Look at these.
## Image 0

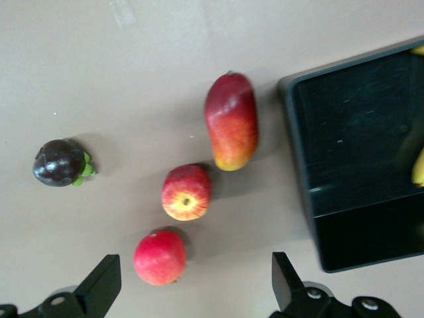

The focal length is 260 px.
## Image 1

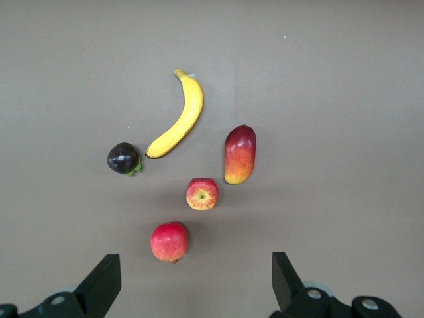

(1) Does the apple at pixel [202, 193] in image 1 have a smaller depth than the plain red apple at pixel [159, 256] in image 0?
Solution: No
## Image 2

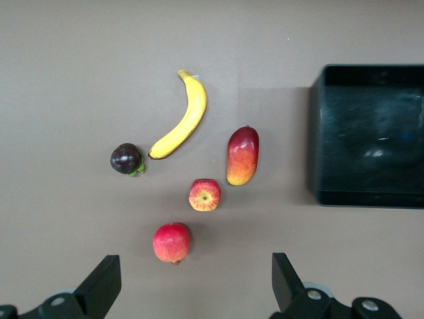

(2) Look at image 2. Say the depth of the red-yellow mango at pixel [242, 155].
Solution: Approximately 50.0 centimeters
